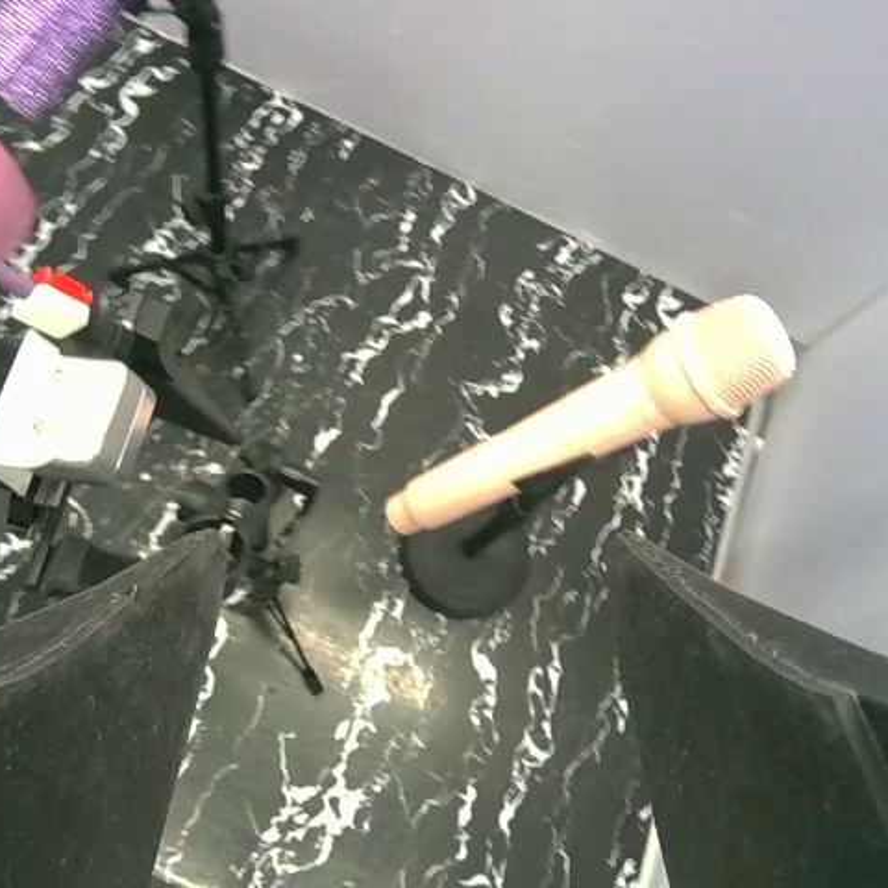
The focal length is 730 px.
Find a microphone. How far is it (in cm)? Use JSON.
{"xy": [724, 352], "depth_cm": 29.9}
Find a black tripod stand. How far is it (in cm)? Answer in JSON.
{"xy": [226, 263], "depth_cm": 60.1}
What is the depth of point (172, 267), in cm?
65.8
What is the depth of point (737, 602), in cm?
10.3
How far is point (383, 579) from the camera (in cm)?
61.9
